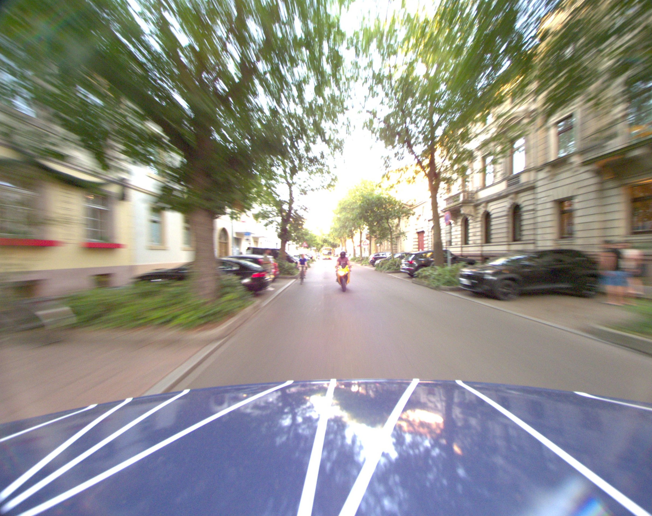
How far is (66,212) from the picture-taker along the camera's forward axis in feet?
27.6

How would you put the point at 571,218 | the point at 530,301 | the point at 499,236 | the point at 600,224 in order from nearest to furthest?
the point at 530,301 < the point at 600,224 < the point at 571,218 < the point at 499,236

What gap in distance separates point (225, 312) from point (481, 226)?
58.9ft

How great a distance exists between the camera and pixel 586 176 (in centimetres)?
984

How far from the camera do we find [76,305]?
18.4ft

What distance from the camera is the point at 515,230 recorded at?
567 inches

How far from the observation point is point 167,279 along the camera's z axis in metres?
8.14

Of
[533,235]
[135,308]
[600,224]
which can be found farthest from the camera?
[533,235]

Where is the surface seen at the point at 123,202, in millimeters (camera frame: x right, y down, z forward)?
(-8394, -2296, 10440)

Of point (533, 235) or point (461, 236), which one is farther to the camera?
point (461, 236)

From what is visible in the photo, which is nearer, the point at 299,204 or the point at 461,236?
the point at 299,204

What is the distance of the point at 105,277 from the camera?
9792 mm

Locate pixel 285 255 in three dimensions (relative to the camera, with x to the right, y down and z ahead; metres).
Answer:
(-2.70, -0.14, 16.80)

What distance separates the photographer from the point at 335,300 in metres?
8.85

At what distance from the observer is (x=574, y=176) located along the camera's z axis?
1038cm

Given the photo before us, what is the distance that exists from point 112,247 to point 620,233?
64.3 ft

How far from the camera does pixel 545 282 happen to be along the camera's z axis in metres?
7.16

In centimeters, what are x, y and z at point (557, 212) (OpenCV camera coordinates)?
(1114, -218, 1137)

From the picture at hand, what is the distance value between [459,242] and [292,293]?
1579 cm

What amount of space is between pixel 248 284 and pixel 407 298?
5.76 metres

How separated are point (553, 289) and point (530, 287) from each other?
2.18 feet

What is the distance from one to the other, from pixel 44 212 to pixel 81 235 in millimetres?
1268

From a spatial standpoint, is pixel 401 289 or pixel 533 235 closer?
pixel 401 289
